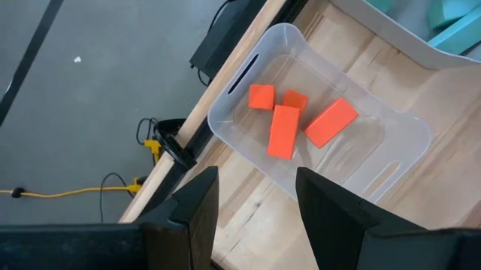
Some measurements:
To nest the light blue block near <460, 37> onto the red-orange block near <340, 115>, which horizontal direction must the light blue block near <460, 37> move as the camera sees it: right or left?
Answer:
Left.
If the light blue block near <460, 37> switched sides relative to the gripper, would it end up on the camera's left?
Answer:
Yes.
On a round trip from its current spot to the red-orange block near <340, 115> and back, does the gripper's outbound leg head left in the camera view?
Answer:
No.
